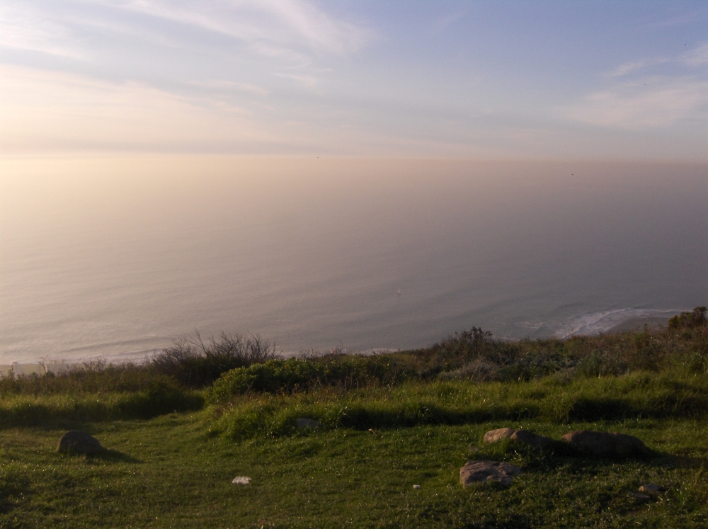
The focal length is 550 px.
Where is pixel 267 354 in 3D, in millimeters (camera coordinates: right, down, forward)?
(-2704, 2803, 17234)

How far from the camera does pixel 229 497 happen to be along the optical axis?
5.33 meters

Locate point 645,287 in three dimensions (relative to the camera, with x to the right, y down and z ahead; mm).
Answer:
(24853, 1993, 47156)

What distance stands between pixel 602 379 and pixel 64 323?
37690 mm

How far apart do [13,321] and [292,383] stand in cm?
3557

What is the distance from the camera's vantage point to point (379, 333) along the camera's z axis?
1538 inches

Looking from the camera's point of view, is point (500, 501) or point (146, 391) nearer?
point (500, 501)

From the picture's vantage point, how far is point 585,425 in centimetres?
701

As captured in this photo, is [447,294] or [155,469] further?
[447,294]

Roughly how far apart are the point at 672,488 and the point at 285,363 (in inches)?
330

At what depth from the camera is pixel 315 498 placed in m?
5.13

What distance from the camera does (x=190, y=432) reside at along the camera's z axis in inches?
333

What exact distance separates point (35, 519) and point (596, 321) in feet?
131

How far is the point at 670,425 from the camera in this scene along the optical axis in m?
6.82

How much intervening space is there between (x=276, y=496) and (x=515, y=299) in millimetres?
41305

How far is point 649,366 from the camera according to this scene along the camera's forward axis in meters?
10.2

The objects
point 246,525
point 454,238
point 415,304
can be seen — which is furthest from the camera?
point 454,238

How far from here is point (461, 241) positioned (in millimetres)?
63031

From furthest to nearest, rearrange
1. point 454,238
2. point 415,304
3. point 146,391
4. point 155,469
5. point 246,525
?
point 454,238
point 415,304
point 146,391
point 155,469
point 246,525

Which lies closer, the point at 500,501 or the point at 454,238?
the point at 500,501

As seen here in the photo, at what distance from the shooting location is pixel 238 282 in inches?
1909

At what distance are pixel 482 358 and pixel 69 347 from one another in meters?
30.4

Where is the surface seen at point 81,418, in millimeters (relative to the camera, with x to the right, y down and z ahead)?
(-4632, 2614, 9406)
